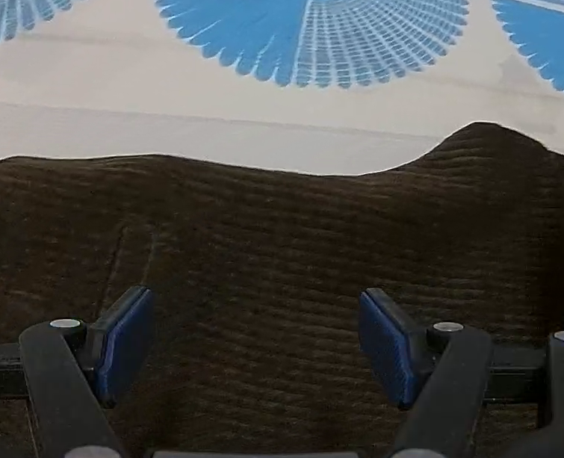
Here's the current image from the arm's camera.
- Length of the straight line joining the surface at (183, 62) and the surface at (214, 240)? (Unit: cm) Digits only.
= 16.3
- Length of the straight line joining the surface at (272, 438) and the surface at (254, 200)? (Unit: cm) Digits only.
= 11.8
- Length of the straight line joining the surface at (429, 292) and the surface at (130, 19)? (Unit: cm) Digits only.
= 29.3
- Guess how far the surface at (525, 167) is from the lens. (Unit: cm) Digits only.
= 30.0
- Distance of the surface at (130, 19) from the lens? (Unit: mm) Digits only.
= 393
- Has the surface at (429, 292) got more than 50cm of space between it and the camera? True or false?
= False.
